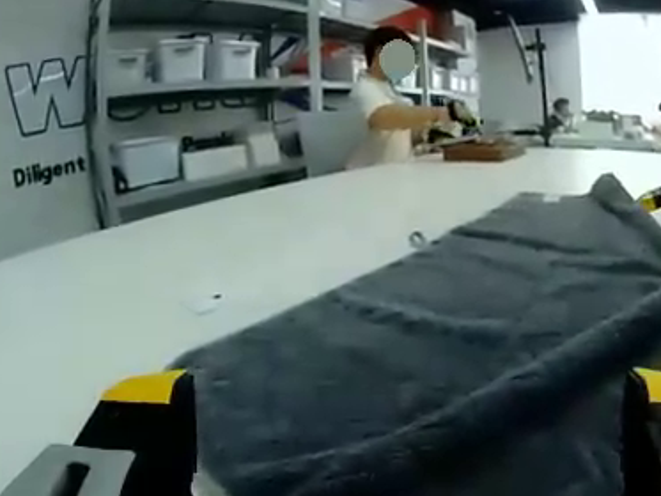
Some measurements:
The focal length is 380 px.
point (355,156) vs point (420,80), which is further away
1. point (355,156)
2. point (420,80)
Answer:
2.
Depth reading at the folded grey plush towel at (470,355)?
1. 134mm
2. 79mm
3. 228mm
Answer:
3.
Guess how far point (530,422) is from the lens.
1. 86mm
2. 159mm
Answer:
2.
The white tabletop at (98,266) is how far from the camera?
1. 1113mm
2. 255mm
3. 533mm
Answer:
3.
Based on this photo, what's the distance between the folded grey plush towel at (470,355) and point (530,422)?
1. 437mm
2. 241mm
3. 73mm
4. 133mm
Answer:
3.
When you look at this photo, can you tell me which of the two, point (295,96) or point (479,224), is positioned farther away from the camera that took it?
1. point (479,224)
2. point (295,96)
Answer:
2.
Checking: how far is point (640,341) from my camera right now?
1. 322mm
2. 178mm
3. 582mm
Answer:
2.
